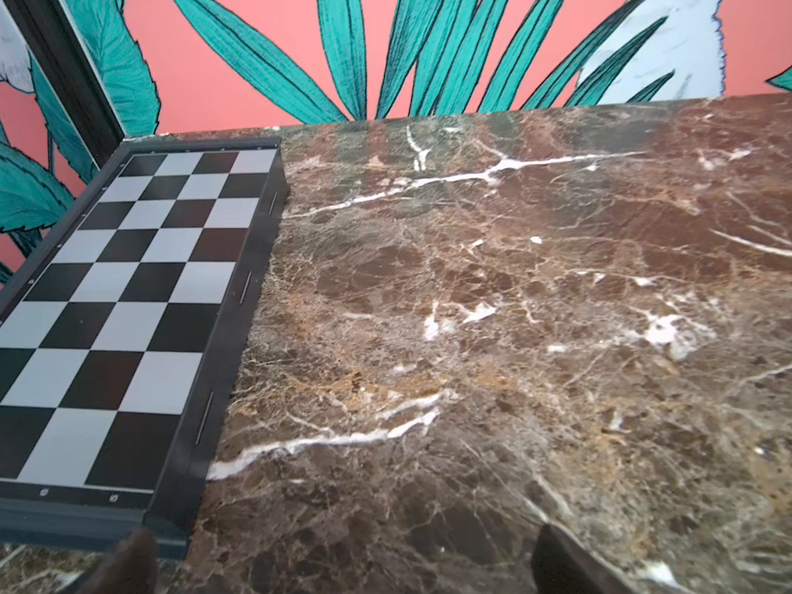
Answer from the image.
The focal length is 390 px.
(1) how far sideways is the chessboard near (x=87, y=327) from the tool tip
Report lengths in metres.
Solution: That's 0.120 m to the left.
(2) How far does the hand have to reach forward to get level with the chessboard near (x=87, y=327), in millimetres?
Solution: Estimated 102 mm.
